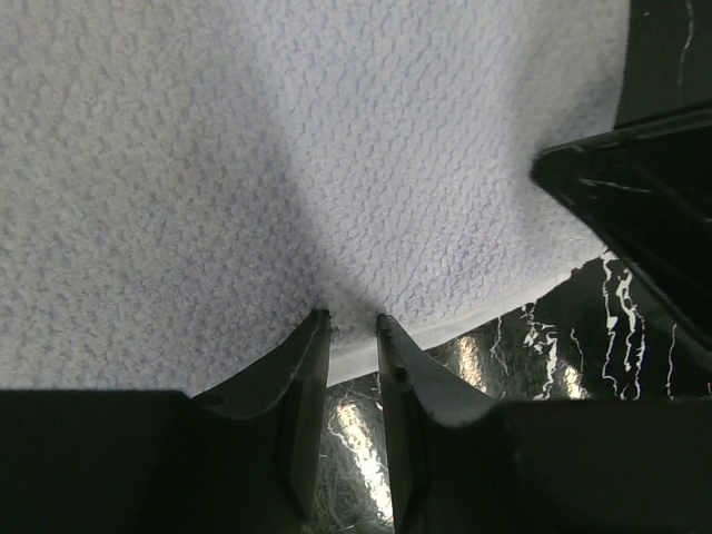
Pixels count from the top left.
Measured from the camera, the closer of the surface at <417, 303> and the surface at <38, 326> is the surface at <38, 326>.
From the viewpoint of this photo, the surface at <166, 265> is 5 inches away.
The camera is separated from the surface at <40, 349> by 5 inches.
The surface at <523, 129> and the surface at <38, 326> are 6 inches apart.
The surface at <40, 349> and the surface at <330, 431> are 4 inches apart.
